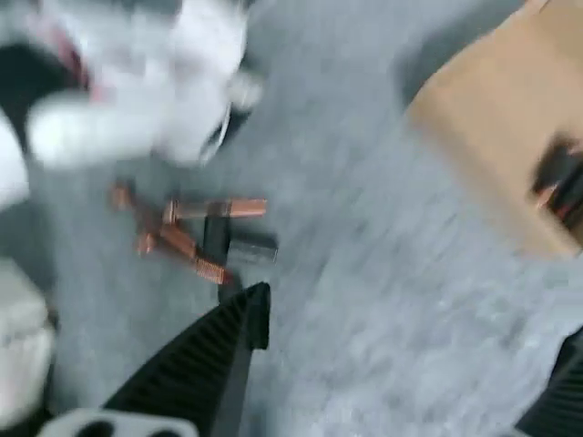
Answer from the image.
the spot at x=273, y=368 depth beyond the spot at x=155, y=372 - 197 mm
distance from camera to the sleeve @ x=250, y=248 - 292 mm
camera range to the spot at x=320, y=246 - 298 mm
the spot at x=561, y=225 → the spot at x=273, y=368 length - 236 mm
the spot at x=561, y=225 camera depth - 307 mm
the spot at x=544, y=320 depth (from camera) - 300 mm
the spot at x=369, y=409 distance to camera - 284 mm
the spot at x=370, y=142 depth (from camera) - 314 mm
